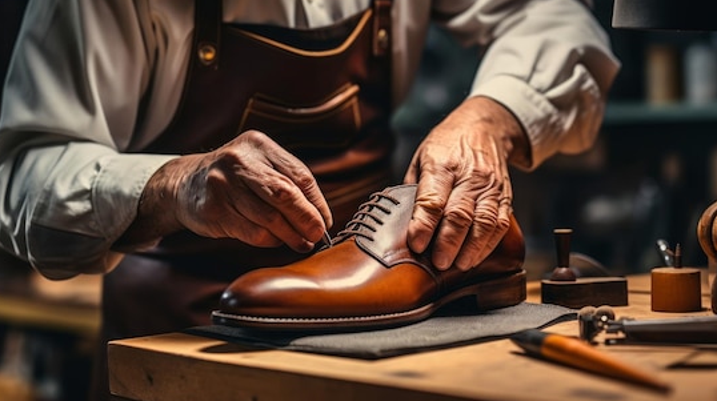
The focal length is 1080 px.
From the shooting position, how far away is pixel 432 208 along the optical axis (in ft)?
3.99

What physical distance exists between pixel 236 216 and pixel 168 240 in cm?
33

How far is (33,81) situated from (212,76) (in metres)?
0.25

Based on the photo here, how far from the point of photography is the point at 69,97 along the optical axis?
1494 millimetres

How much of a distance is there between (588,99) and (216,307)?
68 centimetres

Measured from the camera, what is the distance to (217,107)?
1.55 metres

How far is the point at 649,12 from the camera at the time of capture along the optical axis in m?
1.18

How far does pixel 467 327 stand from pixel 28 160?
0.69m

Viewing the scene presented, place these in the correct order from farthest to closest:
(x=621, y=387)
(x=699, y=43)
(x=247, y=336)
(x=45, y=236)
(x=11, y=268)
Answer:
(x=11, y=268)
(x=699, y=43)
(x=45, y=236)
(x=247, y=336)
(x=621, y=387)

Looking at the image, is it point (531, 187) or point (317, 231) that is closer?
point (317, 231)

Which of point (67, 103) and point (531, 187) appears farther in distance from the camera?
point (531, 187)

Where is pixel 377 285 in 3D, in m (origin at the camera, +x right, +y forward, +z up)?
(0.02, 1.13, -0.09)

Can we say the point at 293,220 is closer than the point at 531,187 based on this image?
Yes

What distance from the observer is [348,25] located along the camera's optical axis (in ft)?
5.35

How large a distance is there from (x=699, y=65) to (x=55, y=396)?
2.45 meters

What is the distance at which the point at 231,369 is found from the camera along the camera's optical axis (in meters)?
1.01

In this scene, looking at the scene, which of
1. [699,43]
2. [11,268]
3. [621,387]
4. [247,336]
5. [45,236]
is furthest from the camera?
[11,268]

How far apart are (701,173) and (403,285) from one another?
264 cm

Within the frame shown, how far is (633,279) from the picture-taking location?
164cm

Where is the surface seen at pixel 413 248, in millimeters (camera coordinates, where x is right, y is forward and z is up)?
(61, 1189, -53)

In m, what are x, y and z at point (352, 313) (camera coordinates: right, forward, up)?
(-0.01, 1.11, -0.12)

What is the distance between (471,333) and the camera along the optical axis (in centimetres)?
109

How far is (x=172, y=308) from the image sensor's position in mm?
1506
